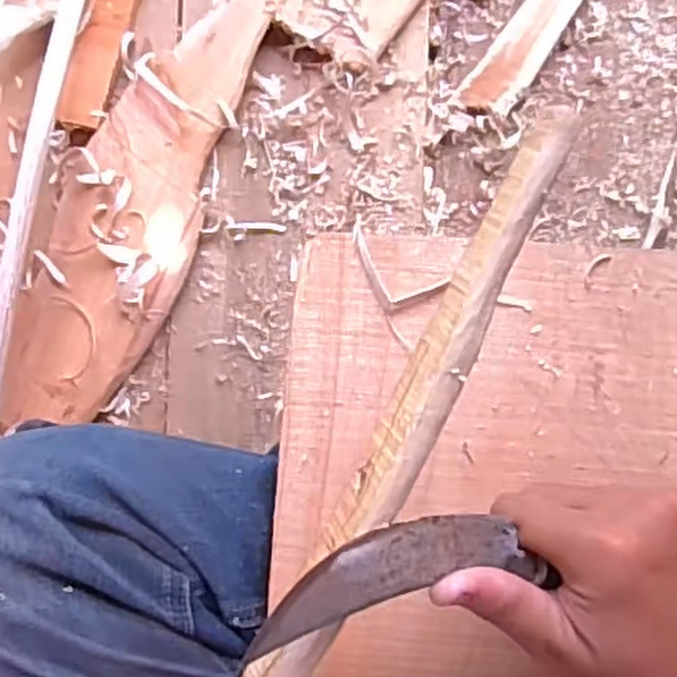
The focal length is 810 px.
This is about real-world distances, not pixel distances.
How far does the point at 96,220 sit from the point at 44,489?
0.882 ft

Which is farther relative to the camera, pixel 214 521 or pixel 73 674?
pixel 214 521

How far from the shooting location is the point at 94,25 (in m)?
0.58

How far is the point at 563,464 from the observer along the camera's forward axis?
374 mm

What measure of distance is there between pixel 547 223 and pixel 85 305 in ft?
1.07

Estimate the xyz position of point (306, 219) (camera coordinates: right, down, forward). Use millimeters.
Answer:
(-24, -84, 576)

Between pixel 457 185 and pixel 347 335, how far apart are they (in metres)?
0.23

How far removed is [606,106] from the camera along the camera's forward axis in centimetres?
57.2

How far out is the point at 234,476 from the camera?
0.39m

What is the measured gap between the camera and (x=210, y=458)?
1.289ft

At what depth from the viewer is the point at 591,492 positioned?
0.30m

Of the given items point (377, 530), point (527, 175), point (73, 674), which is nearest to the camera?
point (527, 175)

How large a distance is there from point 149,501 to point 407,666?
135 millimetres

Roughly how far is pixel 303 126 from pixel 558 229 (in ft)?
0.63

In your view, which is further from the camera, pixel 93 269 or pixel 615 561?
pixel 93 269

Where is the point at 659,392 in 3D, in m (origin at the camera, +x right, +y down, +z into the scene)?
(0.149, 0.026, 0.386)

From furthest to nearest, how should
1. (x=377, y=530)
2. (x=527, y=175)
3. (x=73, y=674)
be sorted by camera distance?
(x=73, y=674), (x=377, y=530), (x=527, y=175)

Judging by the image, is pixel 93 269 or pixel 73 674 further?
pixel 93 269

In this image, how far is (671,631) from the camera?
0.27 metres

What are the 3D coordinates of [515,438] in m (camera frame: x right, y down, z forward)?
(0.081, 0.046, 0.376)

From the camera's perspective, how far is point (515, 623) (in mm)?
274

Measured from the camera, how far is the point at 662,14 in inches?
22.47

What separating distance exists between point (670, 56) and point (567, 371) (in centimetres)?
30.0
